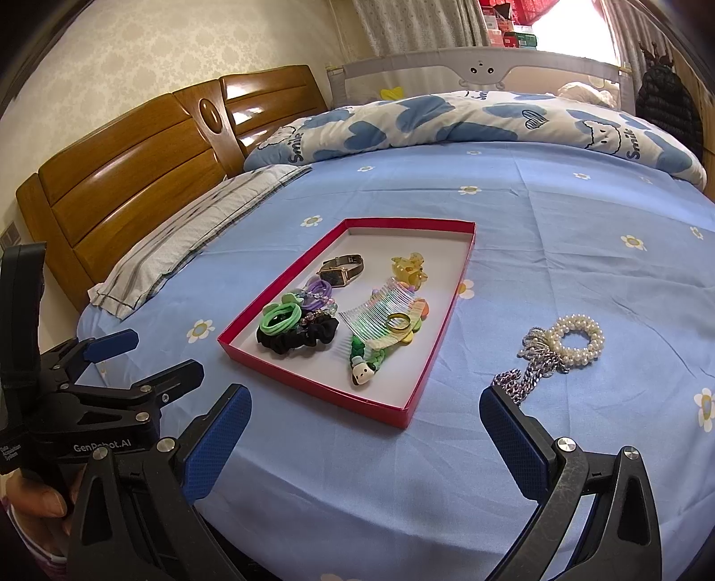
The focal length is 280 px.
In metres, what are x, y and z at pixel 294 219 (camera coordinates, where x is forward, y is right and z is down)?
(0.568, -0.150, -0.191)

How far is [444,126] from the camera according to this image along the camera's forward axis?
2.478 ft

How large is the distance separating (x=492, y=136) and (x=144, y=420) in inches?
39.72

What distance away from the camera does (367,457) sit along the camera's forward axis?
17.6 cm

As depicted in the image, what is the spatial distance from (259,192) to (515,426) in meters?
0.854

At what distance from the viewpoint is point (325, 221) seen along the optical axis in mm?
518

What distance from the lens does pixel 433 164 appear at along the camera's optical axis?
64.9 centimetres

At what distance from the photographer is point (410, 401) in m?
0.173

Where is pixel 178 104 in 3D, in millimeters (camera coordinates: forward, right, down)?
(716, -776, -848)

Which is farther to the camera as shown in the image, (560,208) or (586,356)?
(560,208)

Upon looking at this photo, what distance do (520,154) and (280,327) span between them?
80.1cm

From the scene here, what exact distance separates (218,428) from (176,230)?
701mm

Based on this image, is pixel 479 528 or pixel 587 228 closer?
pixel 479 528

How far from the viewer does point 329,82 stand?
4.614 feet

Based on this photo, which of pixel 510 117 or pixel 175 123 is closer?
pixel 510 117

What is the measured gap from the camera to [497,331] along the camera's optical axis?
9.39 inches

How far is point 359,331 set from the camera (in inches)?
9.25

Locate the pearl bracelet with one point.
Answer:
[577, 340]
